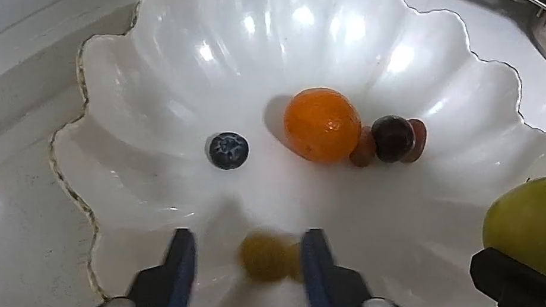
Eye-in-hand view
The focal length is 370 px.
teleop here, will the round orange citrus fruit at <323, 124> fit between the pads at 9 cm open? Yes or no?

Yes.

Range to the round orange citrus fruit at <323, 124> in centimeters? Answer in a sentence.

As far as I can tell, the round orange citrus fruit at <323, 124> is 19.5 cm from the camera.

In the real world, how wide is the blueberry at <227, 148> in centimeters? Tell me briefly.

The blueberry at <227, 148> has a width of 2.3 cm.

What's the depth of the blueberry at <227, 148> in this frame in centimeters? Answer in a sentence.

The blueberry at <227, 148> appears at a camera distance of 20.6 cm.

